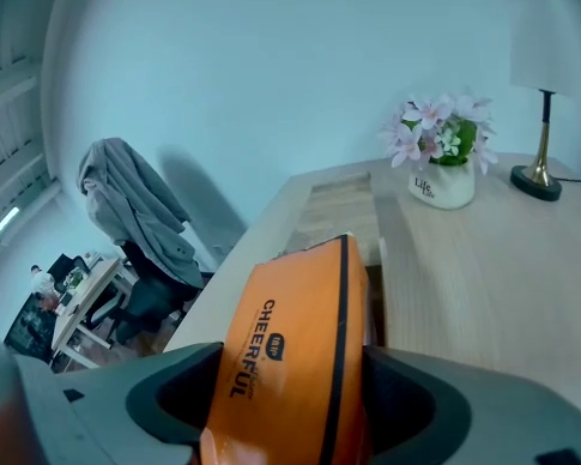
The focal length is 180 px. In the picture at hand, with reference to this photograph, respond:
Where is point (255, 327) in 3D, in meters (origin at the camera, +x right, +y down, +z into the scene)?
(-0.021, 0.057, 0.098)

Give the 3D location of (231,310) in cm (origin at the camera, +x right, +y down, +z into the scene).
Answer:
(-9.2, 12.0, 25.4)

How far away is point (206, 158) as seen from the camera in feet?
2.531

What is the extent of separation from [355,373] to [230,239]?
1.067 meters

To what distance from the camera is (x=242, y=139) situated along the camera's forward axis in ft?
2.182

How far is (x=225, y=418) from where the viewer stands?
0.205 feet

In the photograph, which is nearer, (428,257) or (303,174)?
(428,257)

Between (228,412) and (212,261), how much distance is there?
1375 millimetres

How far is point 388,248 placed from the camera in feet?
0.801

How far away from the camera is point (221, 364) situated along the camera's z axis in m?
0.086

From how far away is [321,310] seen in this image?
9.3 centimetres

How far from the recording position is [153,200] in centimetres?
76.0

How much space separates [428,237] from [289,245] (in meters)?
0.206

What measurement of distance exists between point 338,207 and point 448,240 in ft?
0.557

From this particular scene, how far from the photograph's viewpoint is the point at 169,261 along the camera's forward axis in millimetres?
728

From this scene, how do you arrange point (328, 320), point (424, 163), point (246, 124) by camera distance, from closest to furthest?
point (328, 320) → point (424, 163) → point (246, 124)

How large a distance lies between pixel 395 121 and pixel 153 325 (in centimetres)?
125.6

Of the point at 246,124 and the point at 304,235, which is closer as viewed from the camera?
the point at 304,235

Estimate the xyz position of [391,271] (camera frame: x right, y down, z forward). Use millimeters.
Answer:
(131, 48, 212)

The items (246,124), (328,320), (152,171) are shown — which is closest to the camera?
(328,320)

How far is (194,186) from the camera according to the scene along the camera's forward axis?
89.7 cm

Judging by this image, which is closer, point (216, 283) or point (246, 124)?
point (216, 283)

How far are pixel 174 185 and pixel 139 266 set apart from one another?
495 mm
